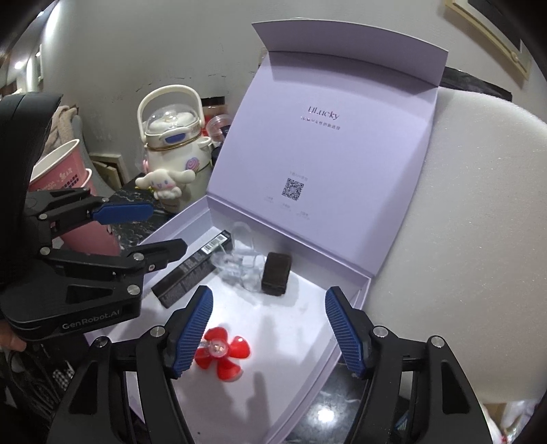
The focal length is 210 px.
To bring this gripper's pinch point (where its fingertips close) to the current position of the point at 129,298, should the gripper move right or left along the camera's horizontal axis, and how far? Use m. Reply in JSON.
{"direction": "left", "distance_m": 0.069}

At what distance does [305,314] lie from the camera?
0.214m

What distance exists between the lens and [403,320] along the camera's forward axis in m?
0.138

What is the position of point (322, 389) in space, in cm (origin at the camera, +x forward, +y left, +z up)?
(15.9, -5.2, -15.2)

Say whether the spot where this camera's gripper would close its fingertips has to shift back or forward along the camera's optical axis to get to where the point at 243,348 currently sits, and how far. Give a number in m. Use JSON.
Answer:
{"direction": "forward", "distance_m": 0.048}

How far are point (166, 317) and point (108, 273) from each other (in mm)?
134

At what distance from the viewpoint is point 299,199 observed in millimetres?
209

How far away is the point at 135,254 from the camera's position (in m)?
0.108

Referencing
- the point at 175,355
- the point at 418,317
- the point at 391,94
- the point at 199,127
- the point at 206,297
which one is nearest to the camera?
the point at 175,355

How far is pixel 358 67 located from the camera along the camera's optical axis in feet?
0.545

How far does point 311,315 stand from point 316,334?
0.022 meters

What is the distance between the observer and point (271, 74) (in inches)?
8.34

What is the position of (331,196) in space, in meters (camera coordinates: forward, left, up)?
(0.194, -0.060, 0.035)

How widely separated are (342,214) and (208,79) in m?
0.460

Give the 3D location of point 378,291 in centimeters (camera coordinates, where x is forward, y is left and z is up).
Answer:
(17.5, -10.3, -5.5)

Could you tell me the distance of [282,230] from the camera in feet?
0.726

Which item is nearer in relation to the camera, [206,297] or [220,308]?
[206,297]

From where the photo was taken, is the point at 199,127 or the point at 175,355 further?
the point at 199,127

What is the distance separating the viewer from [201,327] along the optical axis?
91 millimetres

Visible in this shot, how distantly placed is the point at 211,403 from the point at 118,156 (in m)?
0.979

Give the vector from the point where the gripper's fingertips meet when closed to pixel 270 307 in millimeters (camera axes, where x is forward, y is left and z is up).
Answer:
(90, 0, -44)

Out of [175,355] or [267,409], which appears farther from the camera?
[267,409]

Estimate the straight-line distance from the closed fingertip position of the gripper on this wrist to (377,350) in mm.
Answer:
77

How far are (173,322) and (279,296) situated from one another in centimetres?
16.1

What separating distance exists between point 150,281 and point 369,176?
0.273 m

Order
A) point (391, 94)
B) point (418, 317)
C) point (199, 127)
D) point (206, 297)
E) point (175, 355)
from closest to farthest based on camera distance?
point (175, 355)
point (206, 297)
point (418, 317)
point (391, 94)
point (199, 127)

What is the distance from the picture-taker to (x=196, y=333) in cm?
8.4
